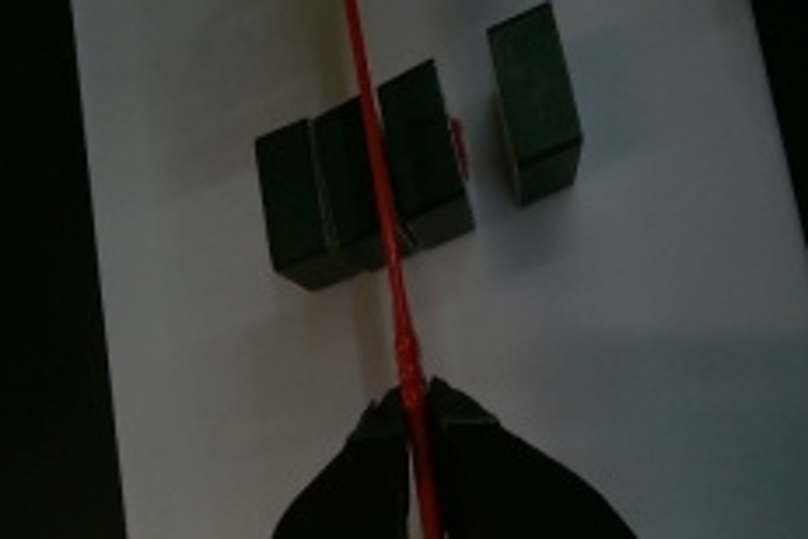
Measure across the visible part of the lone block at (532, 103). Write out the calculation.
Actual size ≈ 2.4 cm
Endpoints: (497, 111), (572, 96)
Size in pixels = √((572 − 497)² + (111 − 96)²) = 76 px
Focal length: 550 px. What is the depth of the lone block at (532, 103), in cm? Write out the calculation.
Depth = focal length × actual size / size in pixels = 550 × 2.4 / 76 = 17.4 cm
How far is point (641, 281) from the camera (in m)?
0.203
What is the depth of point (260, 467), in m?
0.231
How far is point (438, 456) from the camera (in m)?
0.115
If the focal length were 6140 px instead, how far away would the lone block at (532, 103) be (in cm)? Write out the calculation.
Depth = focal length × actual size / size in pixels = 6140 × 2.4 / 76 = 193.9 cm
